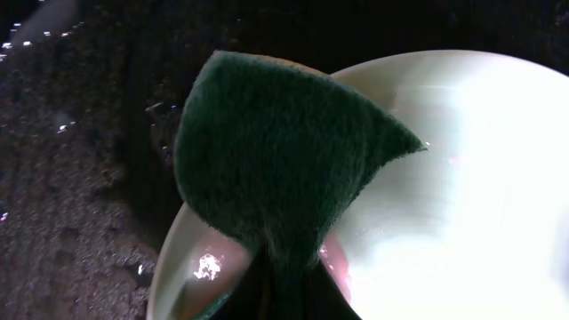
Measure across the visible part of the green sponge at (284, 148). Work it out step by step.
Physical size ≈ 5.6 cm
Edges: (223, 233), (334, 81)
Size in pixels = √((334 − 223)² + (233 − 81)²) = 188 px
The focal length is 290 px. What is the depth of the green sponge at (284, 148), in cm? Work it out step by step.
Depth = focal length × physical size ÷ size in pixels = 290 × 5.6 ÷ 188 = 8.6 cm
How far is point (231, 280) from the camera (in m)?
0.10
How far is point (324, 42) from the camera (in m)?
0.10
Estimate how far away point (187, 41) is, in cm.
9.0
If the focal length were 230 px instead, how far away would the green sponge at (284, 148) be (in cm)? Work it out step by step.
Depth = focal length × physical size ÷ size in pixels = 230 × 5.6 ÷ 188 = 6.9 cm
